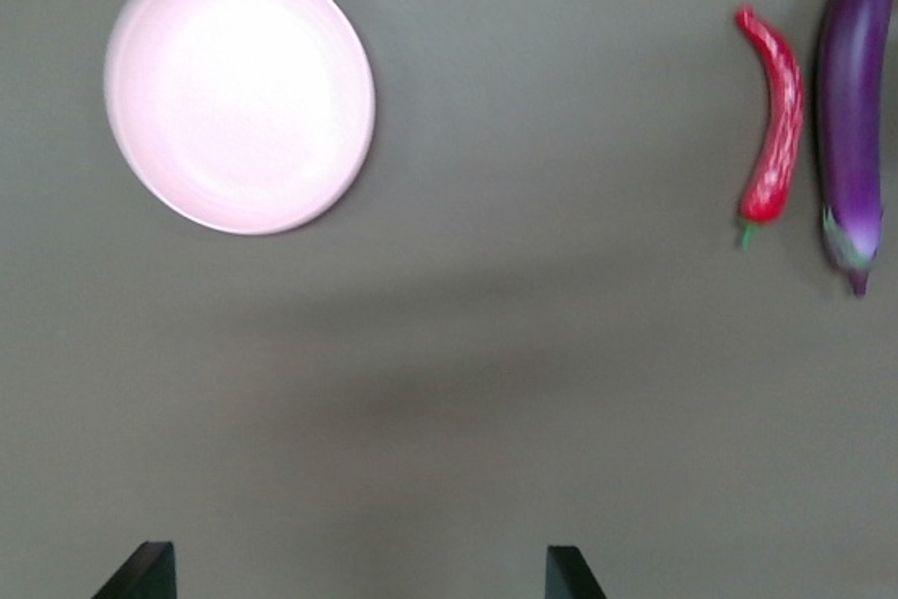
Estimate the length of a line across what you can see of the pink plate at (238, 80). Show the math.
True span ≈ 20.0 cm
Edge pixels: (105, 93), (372, 93)
Span in the image = 372 − 105 = 267 px
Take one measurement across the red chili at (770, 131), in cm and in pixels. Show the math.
True span ≈ 14.2 cm
Edge pixels: (768, 26), (773, 218)
Span in the image = √((773 − 768)² + (218 − 26)²) = 192 px
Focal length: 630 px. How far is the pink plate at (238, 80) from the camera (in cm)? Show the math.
Distance = focal length × true span / span in the image = 630 × 20.0 / 267 = 47.2 cm
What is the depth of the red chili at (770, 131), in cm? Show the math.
Distance = focal length × true span / span in the image = 630 × 14.2 / 192 = 46.6 cm
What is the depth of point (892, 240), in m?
0.508
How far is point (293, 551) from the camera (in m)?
0.601
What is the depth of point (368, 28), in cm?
47.0
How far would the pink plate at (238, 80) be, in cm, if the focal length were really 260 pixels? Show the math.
Distance = focal length × true span / span in the image = 260 × 20.0 / 267 = 19.5 cm
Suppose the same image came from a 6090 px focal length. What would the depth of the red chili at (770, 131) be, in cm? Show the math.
Distance = focal length × true span / span in the image = 6090 × 14.2 / 192 = 450.4 cm
